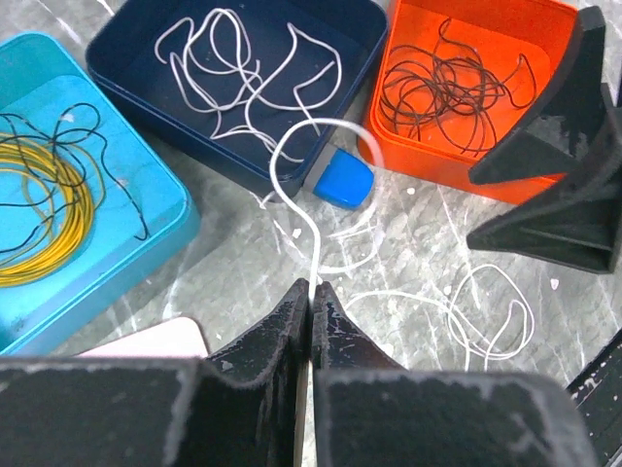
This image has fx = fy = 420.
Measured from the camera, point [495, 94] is 0.409 m away.
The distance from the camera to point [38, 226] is 0.333 m.
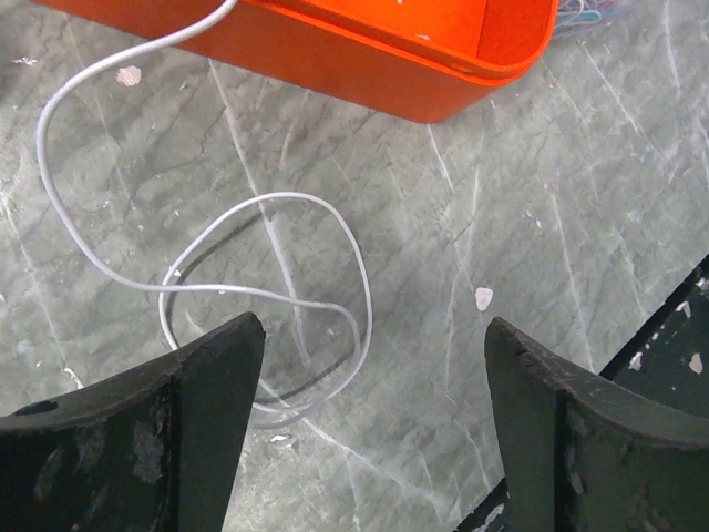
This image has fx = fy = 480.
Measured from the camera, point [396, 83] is 0.160 m away.
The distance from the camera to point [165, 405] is 0.087 m.
